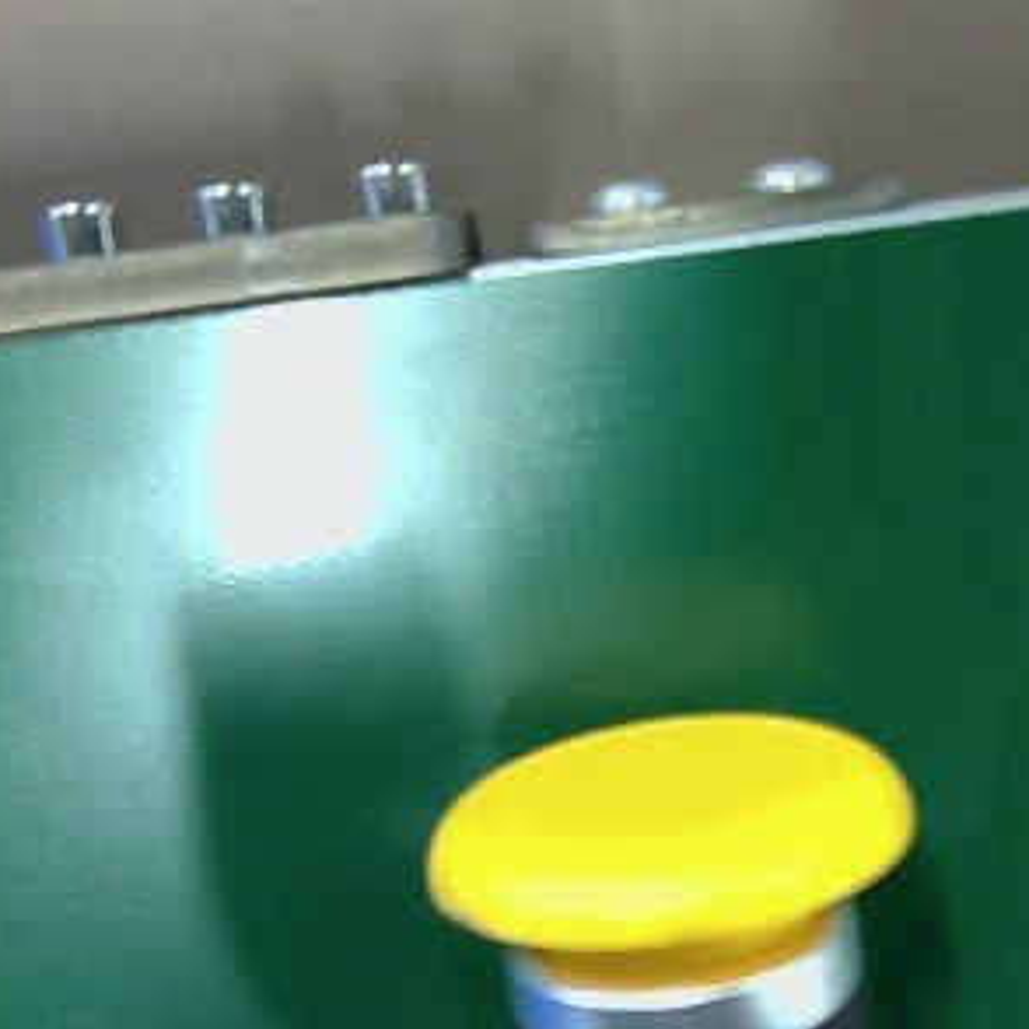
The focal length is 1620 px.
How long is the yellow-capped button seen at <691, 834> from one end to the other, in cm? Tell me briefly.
The physical length of the yellow-capped button seen at <691, 834> comes to roughly 4 centimeters.

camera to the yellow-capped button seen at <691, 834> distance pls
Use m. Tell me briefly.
In this image, the depth of the yellow-capped button seen at <691, 834> is roughly 0.14 meters.

